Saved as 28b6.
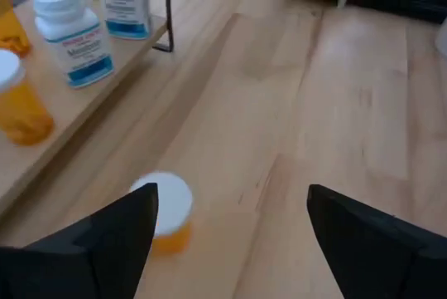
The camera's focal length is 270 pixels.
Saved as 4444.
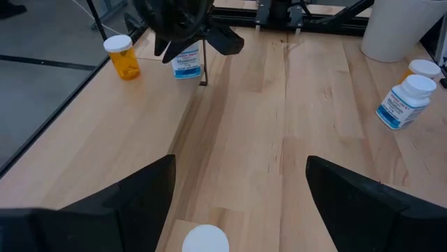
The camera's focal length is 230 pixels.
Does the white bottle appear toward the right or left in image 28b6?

Left.

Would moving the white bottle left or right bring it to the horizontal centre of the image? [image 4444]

Left.

